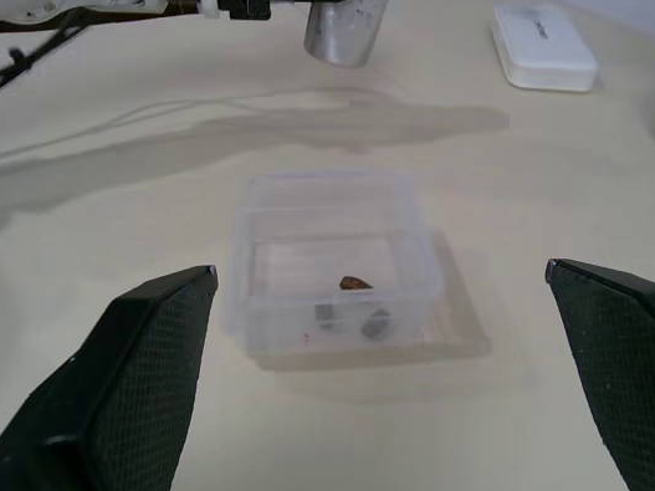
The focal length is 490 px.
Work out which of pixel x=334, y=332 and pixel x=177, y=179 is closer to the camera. pixel x=334, y=332
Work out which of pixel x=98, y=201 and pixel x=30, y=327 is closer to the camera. pixel x=30, y=327
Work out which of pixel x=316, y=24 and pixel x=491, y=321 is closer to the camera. pixel x=491, y=321
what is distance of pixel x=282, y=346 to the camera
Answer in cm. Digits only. 24.9
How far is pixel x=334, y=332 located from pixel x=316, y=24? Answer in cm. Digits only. 22.2
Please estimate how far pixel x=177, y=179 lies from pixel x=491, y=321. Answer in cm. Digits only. 24.1
